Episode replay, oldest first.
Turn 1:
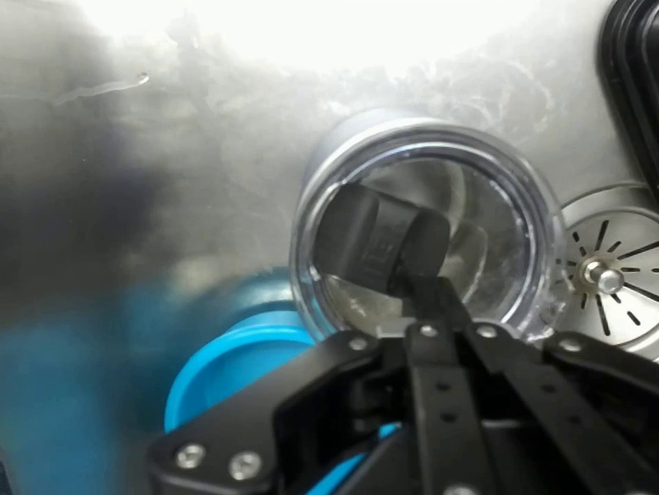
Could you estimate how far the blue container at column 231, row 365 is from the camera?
Roughly 292 mm.

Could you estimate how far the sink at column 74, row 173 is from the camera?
Roughly 234 mm.

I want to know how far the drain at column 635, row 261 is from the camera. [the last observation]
Roughly 284 mm.

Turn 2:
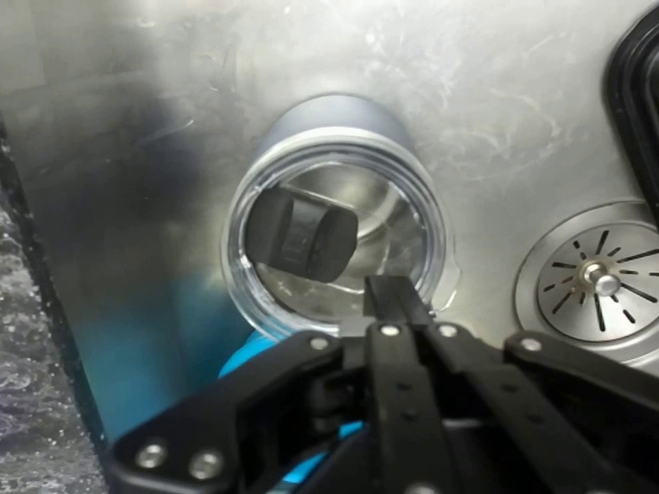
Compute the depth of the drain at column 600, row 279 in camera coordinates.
Roughly 325 mm.

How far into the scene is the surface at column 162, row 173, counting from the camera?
Roughly 300 mm.

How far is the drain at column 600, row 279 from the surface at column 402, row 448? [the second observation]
Roughly 293 mm.

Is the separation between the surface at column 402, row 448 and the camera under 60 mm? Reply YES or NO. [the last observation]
NO.

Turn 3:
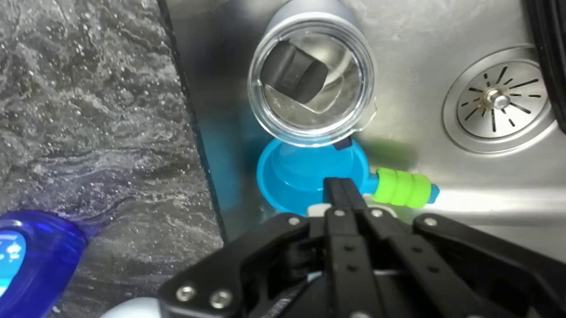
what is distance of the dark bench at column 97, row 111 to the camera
Roughly 216 mm.

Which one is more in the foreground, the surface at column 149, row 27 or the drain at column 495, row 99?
The surface at column 149, row 27.

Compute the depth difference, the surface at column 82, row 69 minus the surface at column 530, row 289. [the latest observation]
Roughly 105 mm.

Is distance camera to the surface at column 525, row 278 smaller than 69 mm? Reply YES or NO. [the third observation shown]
NO.

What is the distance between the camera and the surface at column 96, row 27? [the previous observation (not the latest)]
Roughly 239 mm.

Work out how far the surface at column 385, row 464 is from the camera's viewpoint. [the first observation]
Roughly 86 mm.

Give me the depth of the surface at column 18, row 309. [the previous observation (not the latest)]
Roughly 174 mm.

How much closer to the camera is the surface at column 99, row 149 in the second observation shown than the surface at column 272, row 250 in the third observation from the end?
51 mm.

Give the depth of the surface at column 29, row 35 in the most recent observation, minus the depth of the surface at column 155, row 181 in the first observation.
-78 mm.

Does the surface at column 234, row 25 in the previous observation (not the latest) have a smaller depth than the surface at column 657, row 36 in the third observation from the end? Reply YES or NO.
NO.

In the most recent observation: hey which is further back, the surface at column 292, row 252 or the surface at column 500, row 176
The surface at column 500, row 176.

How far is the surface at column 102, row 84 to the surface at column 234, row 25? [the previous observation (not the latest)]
Roughly 77 mm.

